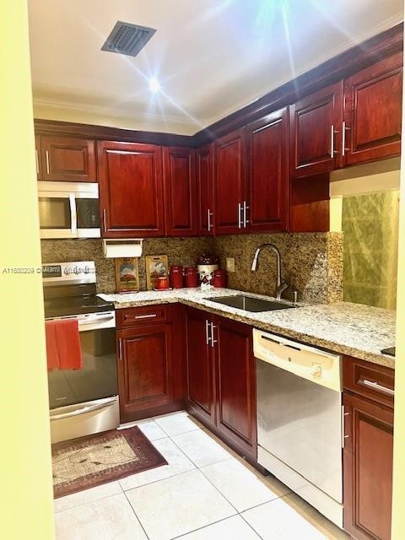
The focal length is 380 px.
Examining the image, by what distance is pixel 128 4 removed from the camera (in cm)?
171

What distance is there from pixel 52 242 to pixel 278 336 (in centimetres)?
196

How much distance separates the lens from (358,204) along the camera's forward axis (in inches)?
94.4

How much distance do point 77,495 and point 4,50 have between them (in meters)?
2.24

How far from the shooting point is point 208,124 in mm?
3455

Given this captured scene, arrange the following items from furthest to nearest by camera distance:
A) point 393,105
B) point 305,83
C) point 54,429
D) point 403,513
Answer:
1. point 54,429
2. point 305,83
3. point 393,105
4. point 403,513

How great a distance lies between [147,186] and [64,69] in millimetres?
984

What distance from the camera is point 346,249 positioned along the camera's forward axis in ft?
8.04

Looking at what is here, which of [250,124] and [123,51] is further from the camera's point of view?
[250,124]

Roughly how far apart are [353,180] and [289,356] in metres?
1.08

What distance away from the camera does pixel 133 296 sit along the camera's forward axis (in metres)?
2.98

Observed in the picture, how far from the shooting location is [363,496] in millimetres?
1504

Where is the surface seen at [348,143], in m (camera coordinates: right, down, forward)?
(0.71, -0.62, 1.85)

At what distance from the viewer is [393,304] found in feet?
7.28

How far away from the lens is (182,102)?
9.75ft

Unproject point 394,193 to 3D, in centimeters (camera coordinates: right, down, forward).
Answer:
(108, -43, 214)

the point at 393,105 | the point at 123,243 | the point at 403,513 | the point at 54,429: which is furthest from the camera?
the point at 123,243

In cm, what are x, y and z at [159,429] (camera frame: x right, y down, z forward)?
(-31, 116, 274)

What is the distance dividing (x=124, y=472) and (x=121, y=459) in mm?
138

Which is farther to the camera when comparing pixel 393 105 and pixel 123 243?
pixel 123 243

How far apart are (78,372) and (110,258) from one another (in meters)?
1.02

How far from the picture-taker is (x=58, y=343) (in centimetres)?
243

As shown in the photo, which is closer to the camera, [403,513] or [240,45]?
[403,513]
